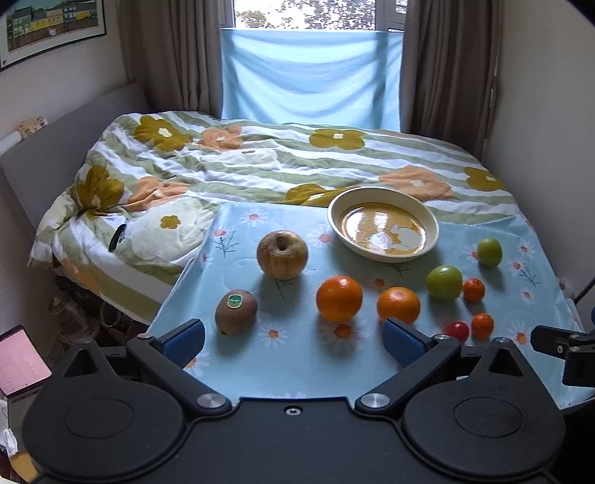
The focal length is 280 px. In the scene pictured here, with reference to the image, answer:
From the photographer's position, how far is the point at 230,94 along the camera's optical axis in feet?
5.082

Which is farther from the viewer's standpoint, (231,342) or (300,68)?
(300,68)

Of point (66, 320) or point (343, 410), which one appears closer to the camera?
point (343, 410)

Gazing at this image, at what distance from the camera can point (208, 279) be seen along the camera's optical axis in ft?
1.369

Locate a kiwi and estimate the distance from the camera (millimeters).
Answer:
(235, 312), 334 millimeters

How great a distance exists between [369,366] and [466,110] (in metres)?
1.625

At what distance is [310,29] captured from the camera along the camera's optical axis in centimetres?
121.4

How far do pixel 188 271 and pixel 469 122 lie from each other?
1.688 metres

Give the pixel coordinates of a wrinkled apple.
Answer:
(282, 254)

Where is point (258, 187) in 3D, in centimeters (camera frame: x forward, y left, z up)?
(96.0, 12.4, 25.0)

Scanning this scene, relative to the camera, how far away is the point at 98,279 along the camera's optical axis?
2.458ft

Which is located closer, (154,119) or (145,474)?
(145,474)

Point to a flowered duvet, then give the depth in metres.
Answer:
(260, 160), 1.093 metres

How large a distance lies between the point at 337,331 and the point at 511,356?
284 millimetres

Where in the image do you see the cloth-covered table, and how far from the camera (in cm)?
[298,365], 31.6 cm

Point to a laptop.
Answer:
[19,361]

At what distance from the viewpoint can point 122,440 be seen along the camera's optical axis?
4.1cm

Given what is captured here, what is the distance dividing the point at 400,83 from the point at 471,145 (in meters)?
0.560

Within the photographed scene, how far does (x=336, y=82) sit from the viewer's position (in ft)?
4.661

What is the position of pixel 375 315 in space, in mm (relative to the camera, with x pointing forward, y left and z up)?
(361, -111, -78)

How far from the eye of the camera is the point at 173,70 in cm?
127.1

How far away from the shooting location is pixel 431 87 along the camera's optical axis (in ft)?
3.933

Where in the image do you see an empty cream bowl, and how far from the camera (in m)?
(383,224), 0.487 m
